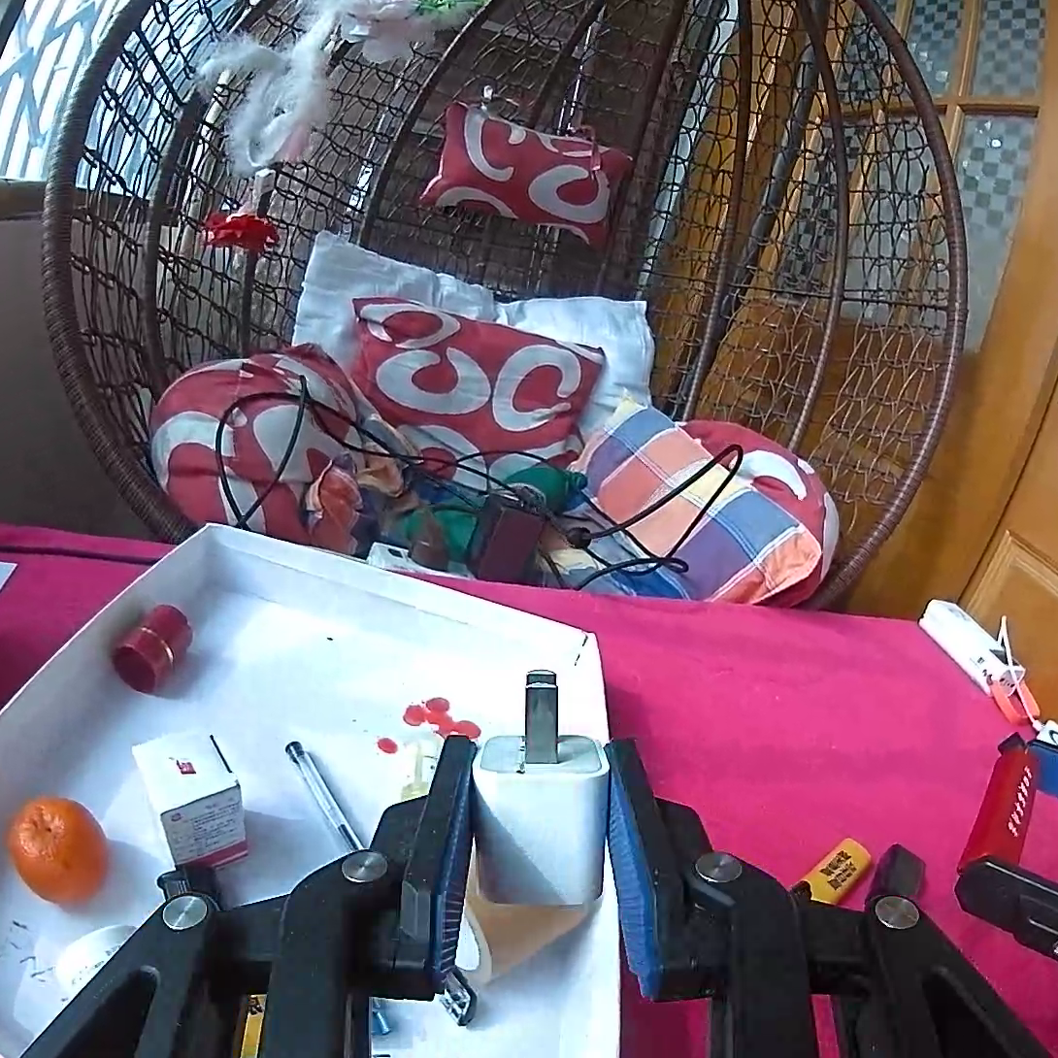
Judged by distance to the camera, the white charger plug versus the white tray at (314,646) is closer.
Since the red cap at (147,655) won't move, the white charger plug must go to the left in the image to meet it.
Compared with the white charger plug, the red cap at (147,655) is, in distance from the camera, farther.
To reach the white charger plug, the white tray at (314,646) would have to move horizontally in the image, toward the right.
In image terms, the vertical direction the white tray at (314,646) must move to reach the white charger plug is down.
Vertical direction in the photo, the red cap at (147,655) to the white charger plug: down.
